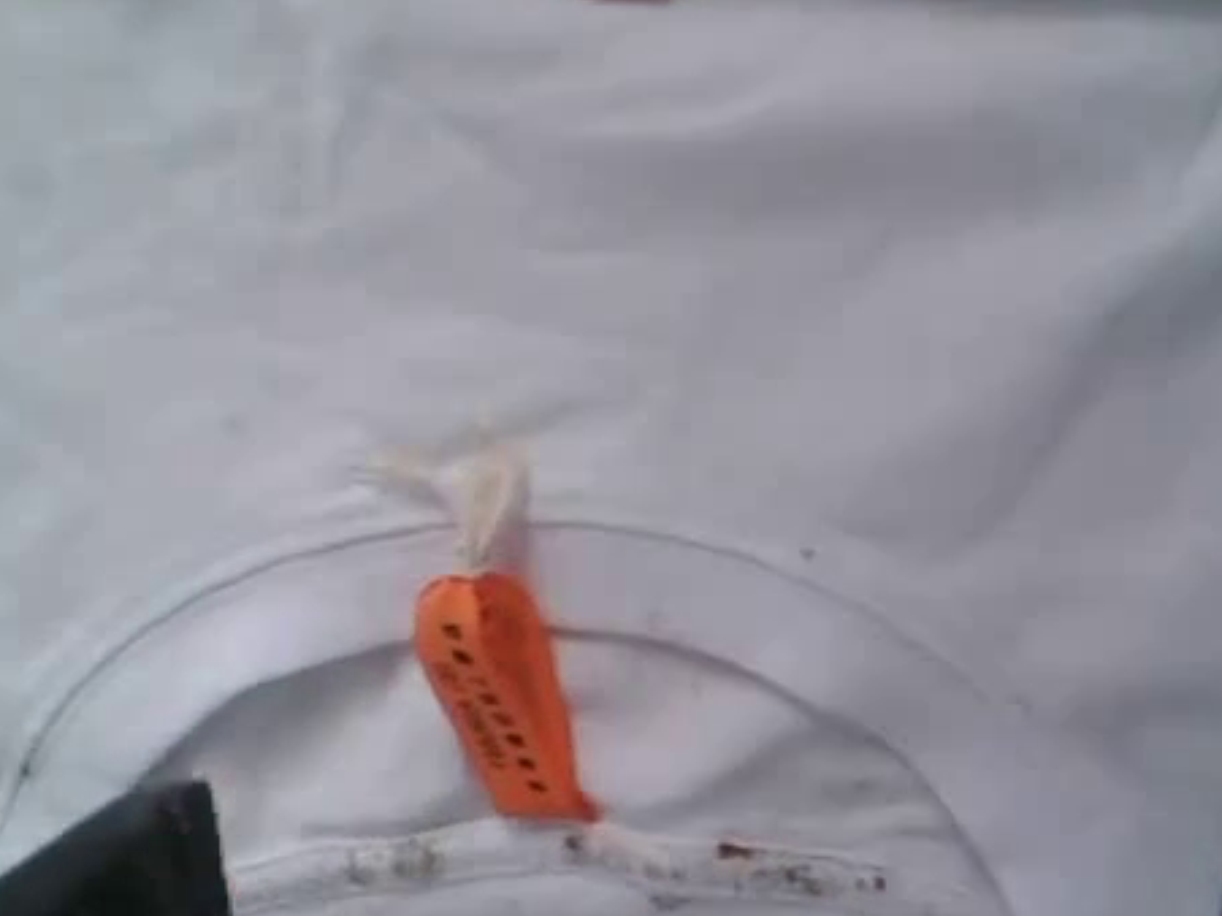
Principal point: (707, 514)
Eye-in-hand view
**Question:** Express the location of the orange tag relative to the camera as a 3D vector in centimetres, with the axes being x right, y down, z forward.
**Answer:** (-3.4, 1.8, 20.2)

